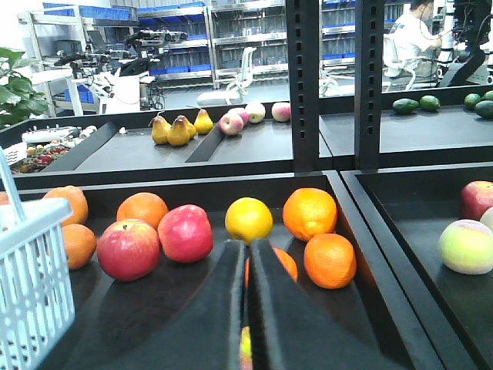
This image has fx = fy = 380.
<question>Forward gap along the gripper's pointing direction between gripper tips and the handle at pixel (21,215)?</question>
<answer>9.9 inches in the pointing direction.</answer>
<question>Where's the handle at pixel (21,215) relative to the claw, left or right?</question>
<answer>Left, as far as I can tell.</answer>
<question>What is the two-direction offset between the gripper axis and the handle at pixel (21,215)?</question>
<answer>Shift 8.9 inches to the left and 4.4 inches down.</answer>
